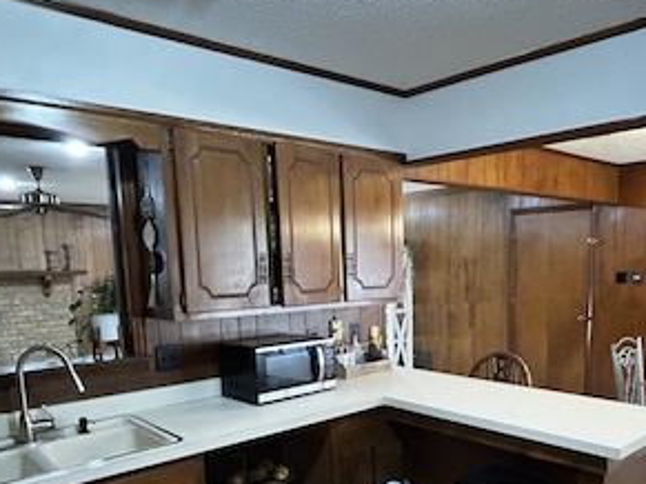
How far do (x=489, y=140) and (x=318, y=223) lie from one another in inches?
35.6

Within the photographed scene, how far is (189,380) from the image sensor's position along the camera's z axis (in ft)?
8.65

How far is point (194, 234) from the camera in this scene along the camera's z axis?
2.44 meters

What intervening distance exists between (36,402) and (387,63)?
6.70ft

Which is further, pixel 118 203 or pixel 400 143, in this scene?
pixel 400 143

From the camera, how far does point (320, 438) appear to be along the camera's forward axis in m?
2.44

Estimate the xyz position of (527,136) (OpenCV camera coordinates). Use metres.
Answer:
(0.94, -0.45, 2.66)

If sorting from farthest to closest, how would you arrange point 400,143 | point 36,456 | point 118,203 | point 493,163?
point 493,163
point 400,143
point 118,203
point 36,456

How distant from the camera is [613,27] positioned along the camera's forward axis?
230cm

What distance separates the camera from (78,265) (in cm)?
245

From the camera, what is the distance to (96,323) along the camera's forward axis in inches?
96.4

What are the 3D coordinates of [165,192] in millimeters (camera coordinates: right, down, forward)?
(-586, -160, 2424)

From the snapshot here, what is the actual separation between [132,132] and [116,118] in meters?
0.07

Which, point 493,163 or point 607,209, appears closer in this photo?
point 493,163

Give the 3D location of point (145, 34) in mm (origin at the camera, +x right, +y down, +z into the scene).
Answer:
(-647, -748, 2527)

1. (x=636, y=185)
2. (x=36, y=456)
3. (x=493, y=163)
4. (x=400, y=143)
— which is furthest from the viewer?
(x=636, y=185)

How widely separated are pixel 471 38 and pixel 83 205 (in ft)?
5.52

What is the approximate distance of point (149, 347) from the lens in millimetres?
2563

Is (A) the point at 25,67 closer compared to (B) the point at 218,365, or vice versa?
(A) the point at 25,67

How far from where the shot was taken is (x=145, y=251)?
101 inches

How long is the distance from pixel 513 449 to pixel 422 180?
1.98 m

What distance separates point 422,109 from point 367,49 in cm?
66

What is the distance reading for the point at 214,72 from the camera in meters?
2.68
